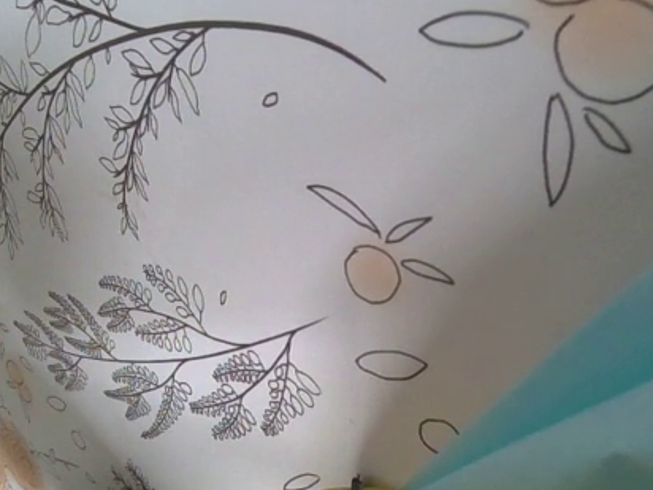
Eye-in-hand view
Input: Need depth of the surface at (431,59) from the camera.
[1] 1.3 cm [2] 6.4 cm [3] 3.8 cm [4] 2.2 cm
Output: [2]
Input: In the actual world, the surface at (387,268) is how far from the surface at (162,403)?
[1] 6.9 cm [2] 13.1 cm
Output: [1]
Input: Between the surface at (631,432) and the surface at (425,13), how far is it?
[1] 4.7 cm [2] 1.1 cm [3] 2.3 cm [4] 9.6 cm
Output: [1]
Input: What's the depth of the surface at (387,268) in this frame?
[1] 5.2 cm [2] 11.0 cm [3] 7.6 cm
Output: [3]
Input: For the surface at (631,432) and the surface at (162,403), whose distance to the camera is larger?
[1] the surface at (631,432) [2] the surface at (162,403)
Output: [2]
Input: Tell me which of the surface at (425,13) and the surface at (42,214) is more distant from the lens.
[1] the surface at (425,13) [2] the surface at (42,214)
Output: [2]
